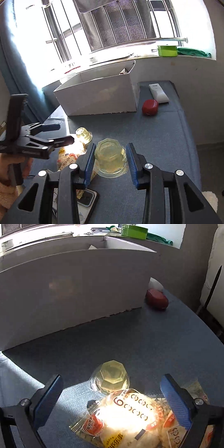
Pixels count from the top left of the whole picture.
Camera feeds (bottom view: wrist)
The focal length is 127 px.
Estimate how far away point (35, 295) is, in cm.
12.5
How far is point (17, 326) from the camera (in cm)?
13.9
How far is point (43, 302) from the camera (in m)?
0.14
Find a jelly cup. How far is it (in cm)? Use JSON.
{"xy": [111, 378], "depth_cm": 12.2}
